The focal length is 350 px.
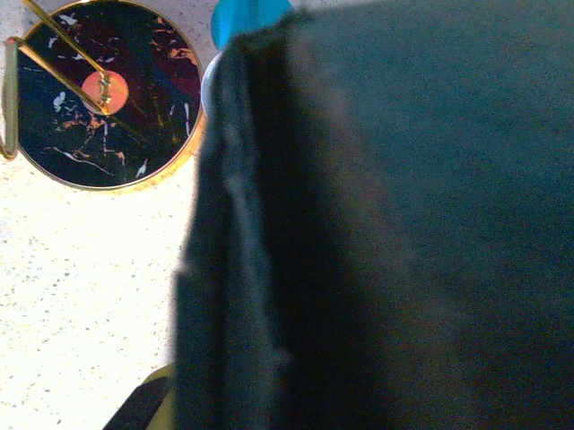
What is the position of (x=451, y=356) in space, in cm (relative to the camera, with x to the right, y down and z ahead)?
(8.3, 7.2, 17.5)

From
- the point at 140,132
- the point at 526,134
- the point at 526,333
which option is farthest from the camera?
the point at 140,132

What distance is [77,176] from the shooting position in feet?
0.86

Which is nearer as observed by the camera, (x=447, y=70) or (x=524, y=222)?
(x=524, y=222)

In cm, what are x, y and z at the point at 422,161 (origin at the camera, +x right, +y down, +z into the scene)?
(8.2, -3.2, 21.1)

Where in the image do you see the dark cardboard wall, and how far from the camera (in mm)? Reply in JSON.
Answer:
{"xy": [377, 225], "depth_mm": 200}

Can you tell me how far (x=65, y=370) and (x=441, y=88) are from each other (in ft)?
1.14

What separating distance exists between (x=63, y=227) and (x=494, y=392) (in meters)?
0.31

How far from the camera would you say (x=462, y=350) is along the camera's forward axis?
0.18m

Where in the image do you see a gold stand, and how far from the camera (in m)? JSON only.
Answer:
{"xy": [105, 96], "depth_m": 0.266}

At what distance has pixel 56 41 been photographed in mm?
269

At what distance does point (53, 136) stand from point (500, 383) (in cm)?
33.1

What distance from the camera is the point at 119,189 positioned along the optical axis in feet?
0.87

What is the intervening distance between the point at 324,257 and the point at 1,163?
0.28 m

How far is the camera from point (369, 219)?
0.20 m

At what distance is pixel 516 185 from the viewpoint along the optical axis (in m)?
0.20

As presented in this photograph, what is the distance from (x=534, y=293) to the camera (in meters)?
0.18

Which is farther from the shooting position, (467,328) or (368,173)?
(368,173)

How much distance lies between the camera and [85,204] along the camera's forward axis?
28.3 centimetres
